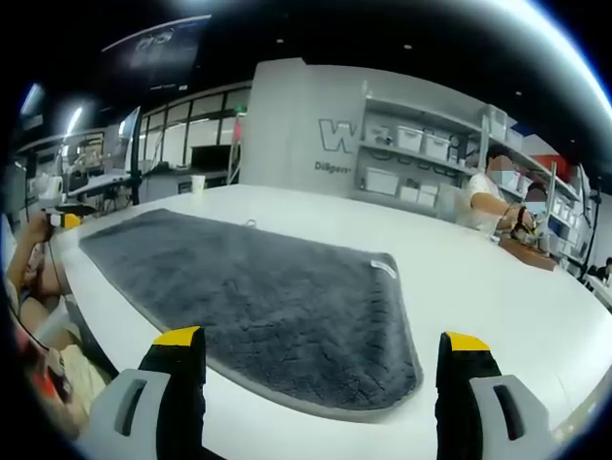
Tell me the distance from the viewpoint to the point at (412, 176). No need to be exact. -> It's about 97 inches away.
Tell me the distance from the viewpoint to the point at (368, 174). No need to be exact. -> It's about 89 inches away.
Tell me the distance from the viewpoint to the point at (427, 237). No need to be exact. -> It's about 24 inches away.
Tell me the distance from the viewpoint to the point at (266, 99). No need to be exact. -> It's about 100 inches away.
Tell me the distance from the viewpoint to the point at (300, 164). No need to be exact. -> It's about 111 inches away.
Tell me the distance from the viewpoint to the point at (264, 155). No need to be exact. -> It's about 111 inches away.
